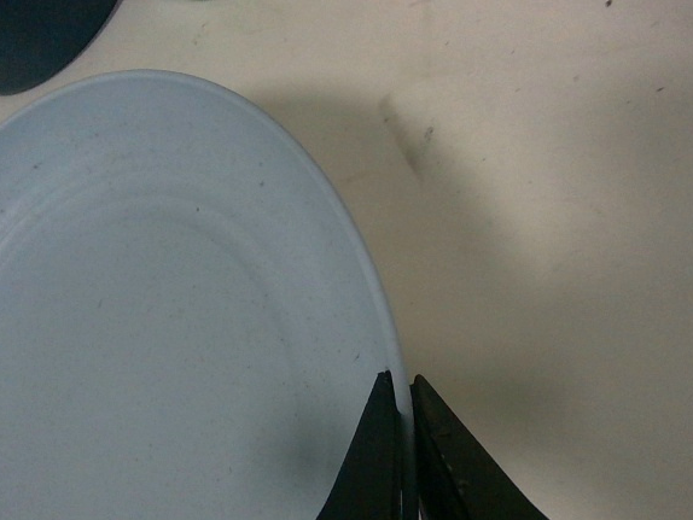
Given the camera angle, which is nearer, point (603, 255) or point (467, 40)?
point (603, 255)

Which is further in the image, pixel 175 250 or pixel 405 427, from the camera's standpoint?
pixel 175 250

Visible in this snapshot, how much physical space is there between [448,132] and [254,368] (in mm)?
110

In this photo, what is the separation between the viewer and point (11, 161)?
172 mm

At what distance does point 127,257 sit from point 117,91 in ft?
0.174

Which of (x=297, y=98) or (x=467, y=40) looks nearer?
(x=467, y=40)

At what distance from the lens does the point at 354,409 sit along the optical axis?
11.4cm

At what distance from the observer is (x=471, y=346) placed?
15.1 cm

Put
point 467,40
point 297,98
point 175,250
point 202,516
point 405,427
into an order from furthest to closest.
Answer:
1. point 297,98
2. point 467,40
3. point 175,250
4. point 202,516
5. point 405,427

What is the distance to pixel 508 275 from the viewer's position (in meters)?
0.153

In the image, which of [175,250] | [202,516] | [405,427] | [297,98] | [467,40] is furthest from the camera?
[297,98]

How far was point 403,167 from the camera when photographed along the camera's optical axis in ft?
0.593

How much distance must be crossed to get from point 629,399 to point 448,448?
8.3 centimetres

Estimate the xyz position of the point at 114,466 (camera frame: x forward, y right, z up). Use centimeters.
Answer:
(14.0, -6.9, -6.2)

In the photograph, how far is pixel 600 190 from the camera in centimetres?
15.0

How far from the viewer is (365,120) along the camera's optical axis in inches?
7.62

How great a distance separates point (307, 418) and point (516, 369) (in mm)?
65

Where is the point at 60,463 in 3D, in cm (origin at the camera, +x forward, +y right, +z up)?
(14.8, -9.1, -6.5)

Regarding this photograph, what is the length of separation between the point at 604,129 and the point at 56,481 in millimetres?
208

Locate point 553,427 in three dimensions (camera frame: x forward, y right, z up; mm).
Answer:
(135, 59, -48)

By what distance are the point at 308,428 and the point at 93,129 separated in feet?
0.403

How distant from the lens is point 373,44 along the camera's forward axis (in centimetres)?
20.3

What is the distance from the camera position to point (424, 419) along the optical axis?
0.273 feet
